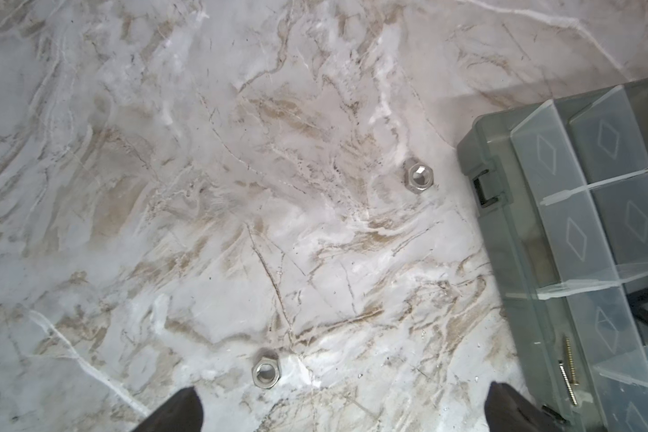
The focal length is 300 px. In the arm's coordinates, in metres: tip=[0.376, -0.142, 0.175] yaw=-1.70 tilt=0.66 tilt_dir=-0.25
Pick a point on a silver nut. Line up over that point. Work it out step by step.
Silver nut: pixel (266, 370)
Going straight down, the gripper lands at: (325, 337)
Gap right in the image ≈ -0.049 m
Gap up in the image ≈ -0.022 m
Image right, in the arm's axes = (cos(yaw), sin(yaw)) = (cos(-1.70), sin(-1.70)) = (-0.129, -0.992)
Image up, in the arm's axes = (-sin(yaw), cos(yaw)) = (0.992, -0.129)
Move = gap right × image right + gap up × image up = -0.049 × (-0.129, -0.992) + (-0.022) × (0.992, -0.129) = (-0.016, 0.051) m
Target = tip + move = (0.376, -0.142) + (-0.016, 0.051) = (0.360, -0.091) m
Distance to move = √((-0.016)² + 0.051²) = 0.053 m
Already lined up (within 0.02 m)? 0.053 ≥ 0.02, so no
